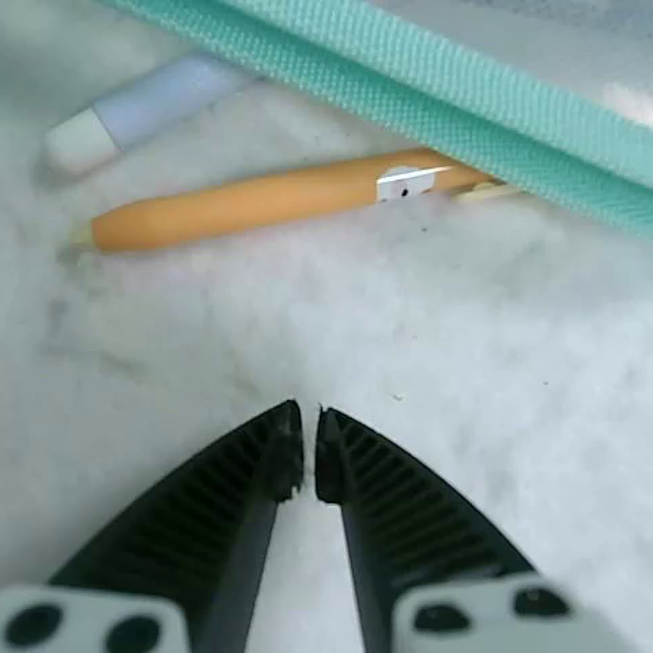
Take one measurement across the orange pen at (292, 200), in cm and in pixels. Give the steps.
True size ≈ 1.1 cm
Edge pixels: (288, 171), (296, 221)
Apparent size = √((296 - 288)² + (221 - 171)²) = 51 px
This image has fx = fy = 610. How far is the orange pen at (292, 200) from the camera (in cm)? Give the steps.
Distance = focal length · true size / apparent size = 610 · 1.1 / 51 = 13.2 cm
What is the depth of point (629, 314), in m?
0.151
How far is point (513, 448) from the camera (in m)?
0.146
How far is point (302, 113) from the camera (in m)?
0.151
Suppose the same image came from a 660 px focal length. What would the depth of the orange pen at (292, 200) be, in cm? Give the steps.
Distance = focal length · true size / apparent size = 660 · 1.1 / 51 = 14.2 cm
